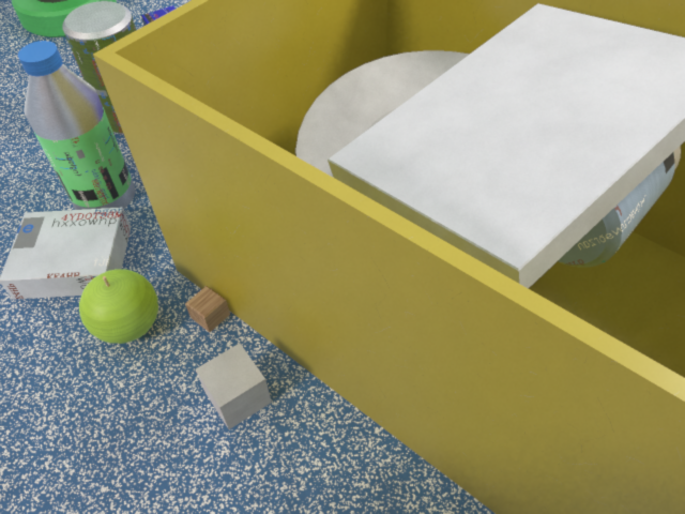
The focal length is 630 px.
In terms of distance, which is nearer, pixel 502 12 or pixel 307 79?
pixel 502 12

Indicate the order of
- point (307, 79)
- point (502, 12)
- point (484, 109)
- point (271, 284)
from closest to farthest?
point (484, 109), point (271, 284), point (502, 12), point (307, 79)

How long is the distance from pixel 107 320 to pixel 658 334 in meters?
0.43

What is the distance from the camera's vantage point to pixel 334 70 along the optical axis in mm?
581

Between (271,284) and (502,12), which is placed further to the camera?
(502,12)

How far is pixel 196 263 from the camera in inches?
20.22

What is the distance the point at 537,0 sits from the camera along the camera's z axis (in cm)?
49.1

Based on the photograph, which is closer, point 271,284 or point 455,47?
point 271,284

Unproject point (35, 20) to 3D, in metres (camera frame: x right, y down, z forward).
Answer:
(-0.389, -0.299, 0.795)

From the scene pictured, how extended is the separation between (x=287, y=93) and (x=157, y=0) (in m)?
0.44

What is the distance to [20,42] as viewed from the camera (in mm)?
809

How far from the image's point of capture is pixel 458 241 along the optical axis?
1.078 ft

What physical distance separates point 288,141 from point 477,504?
34.6 cm

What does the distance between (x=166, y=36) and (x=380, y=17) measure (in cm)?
25.0

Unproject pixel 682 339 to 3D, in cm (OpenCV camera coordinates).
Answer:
(26.9, 6.6, 49.6)

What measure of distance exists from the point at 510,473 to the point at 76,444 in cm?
30.9

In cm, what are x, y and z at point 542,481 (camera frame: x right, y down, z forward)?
(11.1, 12.4, 34.7)

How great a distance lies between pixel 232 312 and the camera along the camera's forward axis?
52.9cm

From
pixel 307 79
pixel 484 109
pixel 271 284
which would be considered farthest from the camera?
pixel 307 79

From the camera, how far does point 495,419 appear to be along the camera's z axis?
339mm

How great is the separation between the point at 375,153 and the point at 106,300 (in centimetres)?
24.0

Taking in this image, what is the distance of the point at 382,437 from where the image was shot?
0.46 metres

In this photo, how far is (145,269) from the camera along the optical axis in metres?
0.56
